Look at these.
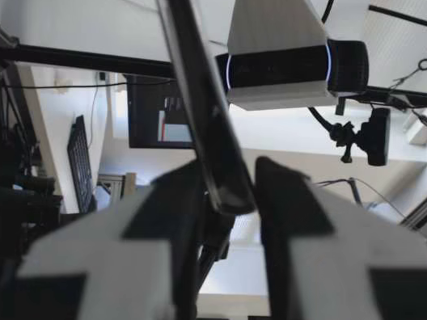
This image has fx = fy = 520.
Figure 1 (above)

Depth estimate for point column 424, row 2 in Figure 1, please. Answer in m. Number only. 1.047
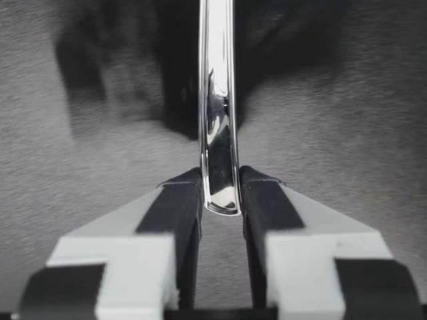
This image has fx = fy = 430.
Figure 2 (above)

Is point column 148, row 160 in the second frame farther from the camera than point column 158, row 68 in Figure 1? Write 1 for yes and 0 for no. 0
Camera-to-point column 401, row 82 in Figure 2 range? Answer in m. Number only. 0.164
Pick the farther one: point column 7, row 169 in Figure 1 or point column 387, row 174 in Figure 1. point column 387, row 174 in Figure 1
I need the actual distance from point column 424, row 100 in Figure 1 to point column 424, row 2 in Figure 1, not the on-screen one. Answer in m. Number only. 0.287
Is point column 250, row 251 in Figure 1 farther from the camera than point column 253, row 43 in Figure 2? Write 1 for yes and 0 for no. 1
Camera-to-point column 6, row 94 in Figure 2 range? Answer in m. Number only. 0.156
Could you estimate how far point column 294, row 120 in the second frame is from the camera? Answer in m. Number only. 0.170
